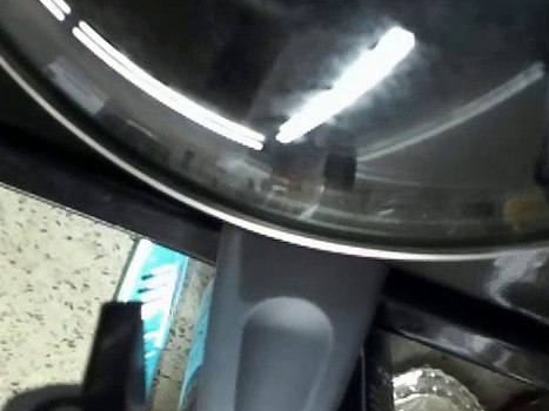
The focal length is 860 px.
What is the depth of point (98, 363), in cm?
13.3
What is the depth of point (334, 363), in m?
0.205
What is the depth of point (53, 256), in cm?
38.0
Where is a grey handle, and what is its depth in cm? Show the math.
Pixel: (292, 294)
Endpoints: (206, 353), (345, 384)
Span in the image = √((345 − 206)² + (384 − 353)²) = 142 px
Actual span ≈ 3.5 cm
Distance = focal length × actual span ÷ span in the image = 860 × 3.5 ÷ 142 = 21.2 cm
